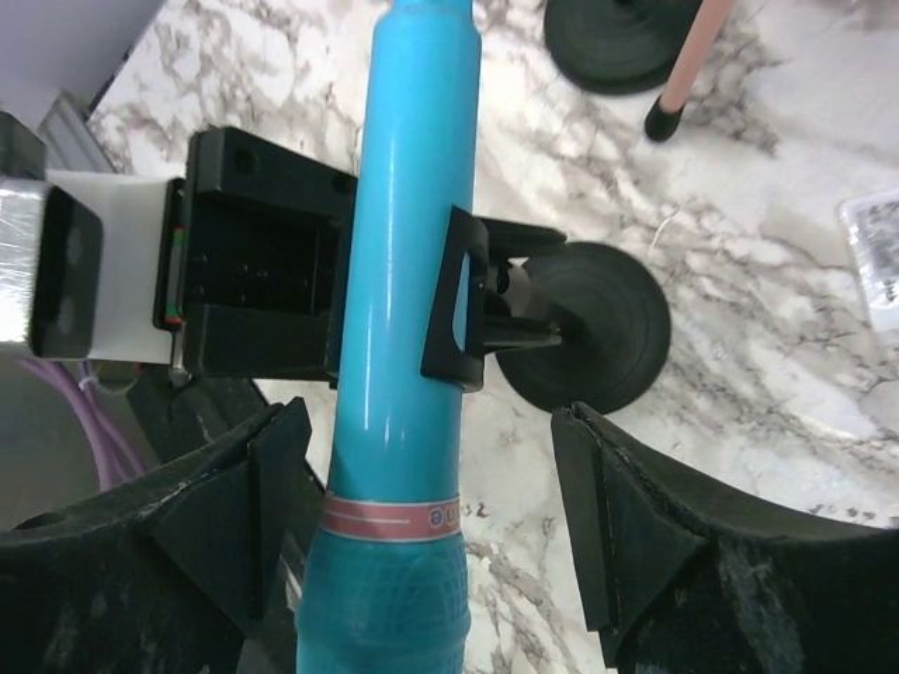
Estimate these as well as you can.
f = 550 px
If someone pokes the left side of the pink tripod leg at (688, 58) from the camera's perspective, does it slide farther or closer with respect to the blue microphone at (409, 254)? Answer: farther
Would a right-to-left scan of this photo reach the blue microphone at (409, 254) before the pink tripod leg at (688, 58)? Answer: no
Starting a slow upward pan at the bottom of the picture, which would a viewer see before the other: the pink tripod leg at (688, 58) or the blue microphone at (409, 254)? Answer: the blue microphone
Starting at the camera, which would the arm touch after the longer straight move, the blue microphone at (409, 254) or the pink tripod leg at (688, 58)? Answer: the pink tripod leg
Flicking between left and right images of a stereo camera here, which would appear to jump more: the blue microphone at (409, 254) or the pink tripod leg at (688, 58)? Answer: the blue microphone
